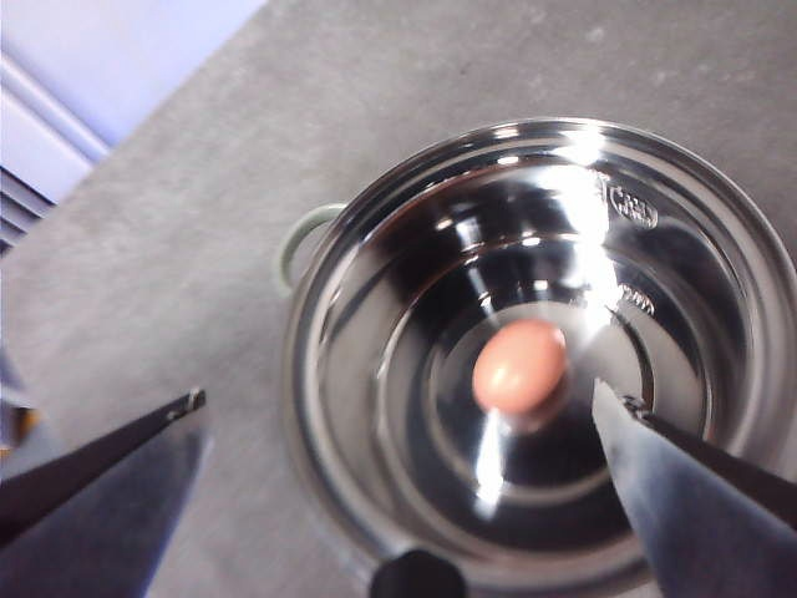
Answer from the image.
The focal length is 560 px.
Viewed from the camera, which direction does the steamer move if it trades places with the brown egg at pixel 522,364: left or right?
right

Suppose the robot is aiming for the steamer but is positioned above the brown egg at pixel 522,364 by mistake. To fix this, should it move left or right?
left

